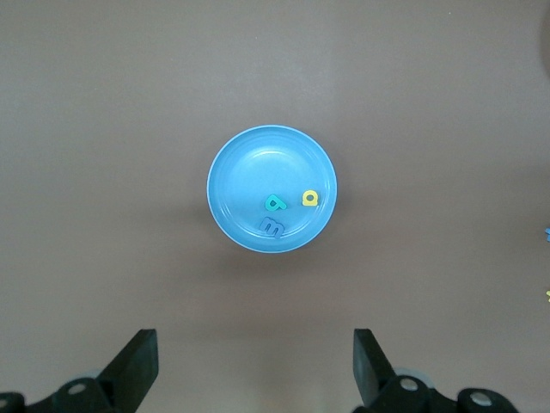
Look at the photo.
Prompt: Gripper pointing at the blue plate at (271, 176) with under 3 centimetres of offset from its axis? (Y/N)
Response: N.

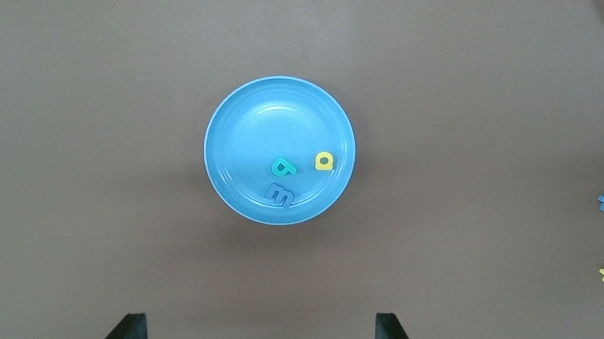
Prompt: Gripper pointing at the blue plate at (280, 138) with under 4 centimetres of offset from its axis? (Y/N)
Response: N.

